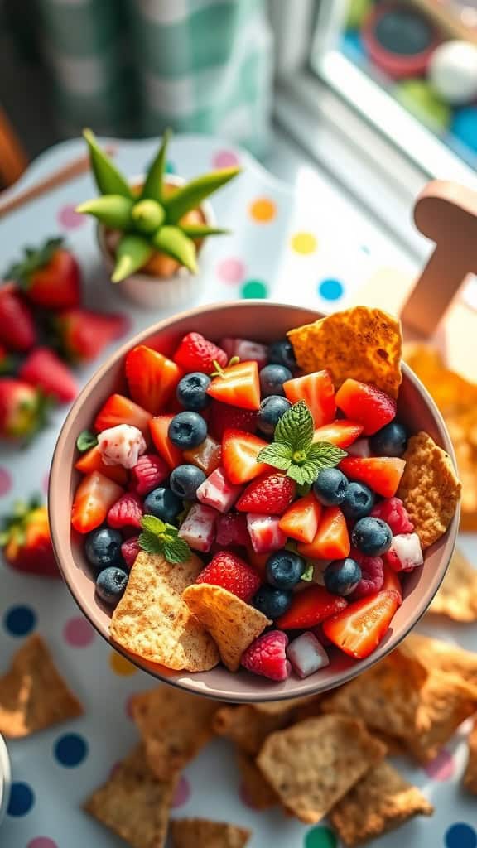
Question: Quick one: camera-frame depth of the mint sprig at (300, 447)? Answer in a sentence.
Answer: The distance between the camera and the mint sprig at (300, 447) comes out to 24.2 inches.

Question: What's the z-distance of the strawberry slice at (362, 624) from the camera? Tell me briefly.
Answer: The strawberry slice at (362, 624) sits 23.8 inches from the camera.

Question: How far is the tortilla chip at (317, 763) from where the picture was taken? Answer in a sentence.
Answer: From the lens, the tortilla chip at (317, 763) is about 26.6 inches away.

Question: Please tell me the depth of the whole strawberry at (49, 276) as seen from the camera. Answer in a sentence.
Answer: The whole strawberry at (49, 276) appears at a camera distance of 29.4 inches.

